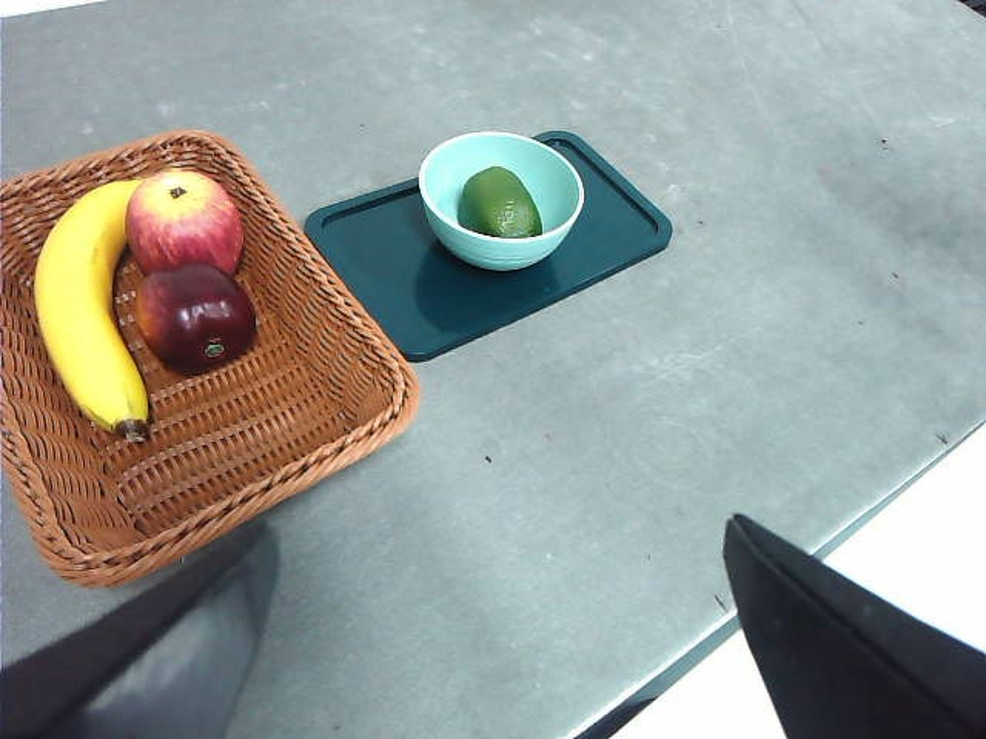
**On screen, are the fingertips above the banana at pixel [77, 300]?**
No.

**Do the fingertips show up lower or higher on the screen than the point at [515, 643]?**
Higher.

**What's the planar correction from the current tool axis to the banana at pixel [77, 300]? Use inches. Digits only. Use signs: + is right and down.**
-9.8, 1.3

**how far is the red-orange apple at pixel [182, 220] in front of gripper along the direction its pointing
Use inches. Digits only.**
12.7

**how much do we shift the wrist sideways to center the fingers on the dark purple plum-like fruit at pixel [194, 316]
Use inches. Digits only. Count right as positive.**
-7.0

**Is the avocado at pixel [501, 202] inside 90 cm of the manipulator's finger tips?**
Yes.

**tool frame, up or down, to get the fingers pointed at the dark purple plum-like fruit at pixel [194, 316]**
down

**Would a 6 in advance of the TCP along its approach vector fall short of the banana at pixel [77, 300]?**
Yes.

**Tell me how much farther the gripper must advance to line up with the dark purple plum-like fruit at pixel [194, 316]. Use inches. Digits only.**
11.0

